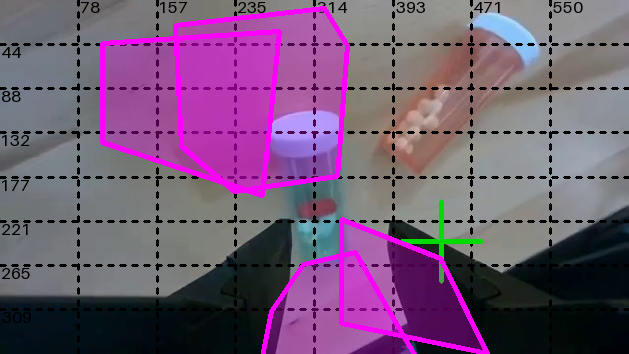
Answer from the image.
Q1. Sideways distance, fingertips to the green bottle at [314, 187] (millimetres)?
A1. left: 11 mm

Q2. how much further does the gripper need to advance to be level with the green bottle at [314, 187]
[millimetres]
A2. around 35 mm

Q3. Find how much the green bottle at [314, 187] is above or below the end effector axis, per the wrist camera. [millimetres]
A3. up: 4 mm

